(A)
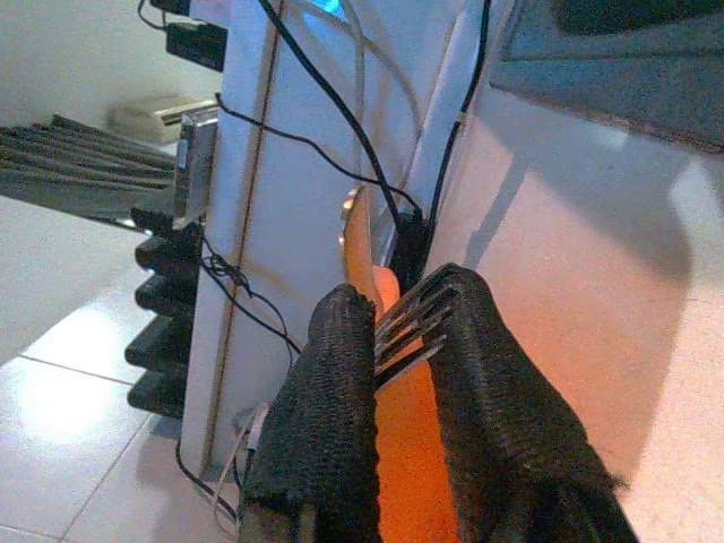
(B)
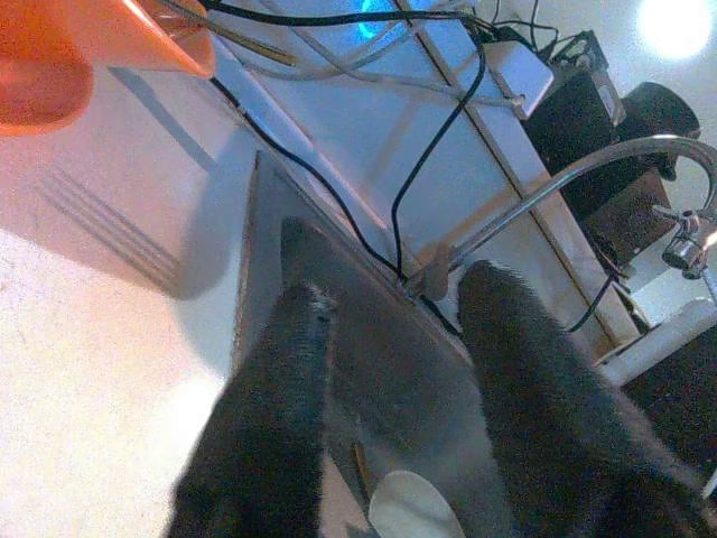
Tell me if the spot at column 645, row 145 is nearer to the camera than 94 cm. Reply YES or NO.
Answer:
YES
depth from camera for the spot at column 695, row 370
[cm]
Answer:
approximately 53.8 cm
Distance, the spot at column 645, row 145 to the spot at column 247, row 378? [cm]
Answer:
approximately 49.4 cm
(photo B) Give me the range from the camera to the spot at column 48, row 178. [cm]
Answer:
approximately 15.6 cm
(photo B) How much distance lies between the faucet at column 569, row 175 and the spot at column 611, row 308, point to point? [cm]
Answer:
approximately 30.0 cm
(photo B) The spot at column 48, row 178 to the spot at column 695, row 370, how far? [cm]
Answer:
approximately 65.8 cm
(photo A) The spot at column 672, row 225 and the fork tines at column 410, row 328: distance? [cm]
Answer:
approximately 7.7 cm
